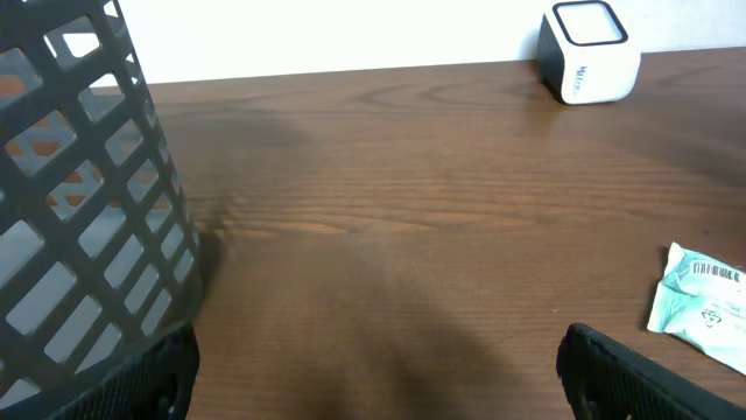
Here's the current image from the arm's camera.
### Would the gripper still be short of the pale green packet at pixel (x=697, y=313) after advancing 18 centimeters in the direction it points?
no

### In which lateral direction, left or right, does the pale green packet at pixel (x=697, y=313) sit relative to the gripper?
right

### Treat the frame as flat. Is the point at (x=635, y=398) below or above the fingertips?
below

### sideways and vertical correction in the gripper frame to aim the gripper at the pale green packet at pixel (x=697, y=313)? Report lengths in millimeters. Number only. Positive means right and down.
202, 89

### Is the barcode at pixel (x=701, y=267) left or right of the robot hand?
right

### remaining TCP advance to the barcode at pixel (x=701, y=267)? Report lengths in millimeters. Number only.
143

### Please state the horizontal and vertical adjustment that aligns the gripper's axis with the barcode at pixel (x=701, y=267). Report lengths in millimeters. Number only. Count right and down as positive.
223, 76

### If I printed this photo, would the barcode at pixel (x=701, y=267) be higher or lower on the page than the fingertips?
higher

